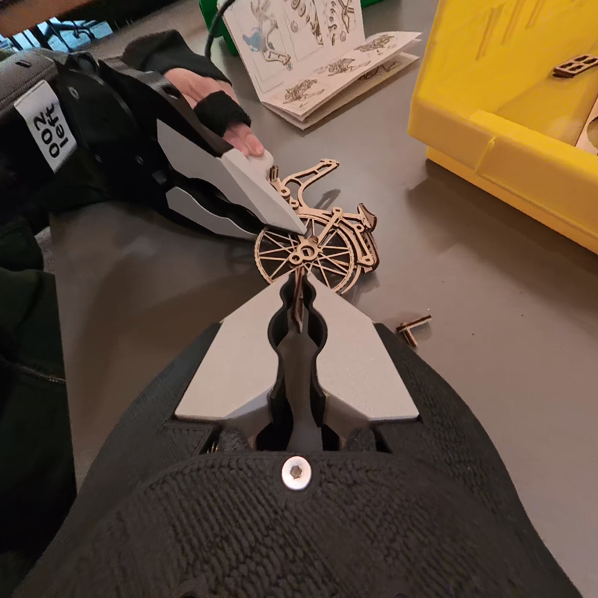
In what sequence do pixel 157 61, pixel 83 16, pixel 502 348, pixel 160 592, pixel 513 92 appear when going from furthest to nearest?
1. pixel 83 16
2. pixel 513 92
3. pixel 157 61
4. pixel 502 348
5. pixel 160 592

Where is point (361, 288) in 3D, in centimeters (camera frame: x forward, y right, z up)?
(17.2, 4.3, 0.7)

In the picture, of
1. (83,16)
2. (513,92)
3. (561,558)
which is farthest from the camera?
(83,16)

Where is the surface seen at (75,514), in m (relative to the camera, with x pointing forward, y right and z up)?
(0.048, -0.043, -0.041)

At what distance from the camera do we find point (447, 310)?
0.508 feet

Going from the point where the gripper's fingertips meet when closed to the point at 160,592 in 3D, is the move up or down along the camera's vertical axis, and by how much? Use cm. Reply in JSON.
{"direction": "down", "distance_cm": 5.7}

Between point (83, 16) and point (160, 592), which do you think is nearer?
point (160, 592)

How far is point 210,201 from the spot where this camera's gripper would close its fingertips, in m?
0.087

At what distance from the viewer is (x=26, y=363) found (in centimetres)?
20.5

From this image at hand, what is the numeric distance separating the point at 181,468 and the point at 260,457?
16mm

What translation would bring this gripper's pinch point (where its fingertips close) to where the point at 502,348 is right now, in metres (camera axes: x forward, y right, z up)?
(-0.013, 0.114, -0.041)

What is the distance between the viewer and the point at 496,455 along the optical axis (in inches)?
2.23

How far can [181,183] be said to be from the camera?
0.171 metres

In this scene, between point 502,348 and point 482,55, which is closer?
point 502,348

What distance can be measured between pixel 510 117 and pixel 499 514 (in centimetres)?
29.3

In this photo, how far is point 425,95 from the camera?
167mm

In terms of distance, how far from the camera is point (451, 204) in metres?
0.189

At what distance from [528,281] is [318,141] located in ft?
0.705

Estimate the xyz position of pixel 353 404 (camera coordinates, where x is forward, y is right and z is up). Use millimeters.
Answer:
(67, 15, -28)

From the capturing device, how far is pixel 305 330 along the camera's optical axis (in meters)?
0.166

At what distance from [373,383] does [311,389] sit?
0.070 ft

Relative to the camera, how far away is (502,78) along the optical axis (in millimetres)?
198

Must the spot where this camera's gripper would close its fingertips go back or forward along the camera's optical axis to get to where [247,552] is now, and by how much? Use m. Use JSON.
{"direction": "back", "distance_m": 0.113}

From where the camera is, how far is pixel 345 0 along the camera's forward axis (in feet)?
0.954

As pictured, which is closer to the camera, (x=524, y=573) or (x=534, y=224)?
(x=524, y=573)

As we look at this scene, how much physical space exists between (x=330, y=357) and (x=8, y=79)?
0.697 ft

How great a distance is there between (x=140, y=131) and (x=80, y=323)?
0.154 m
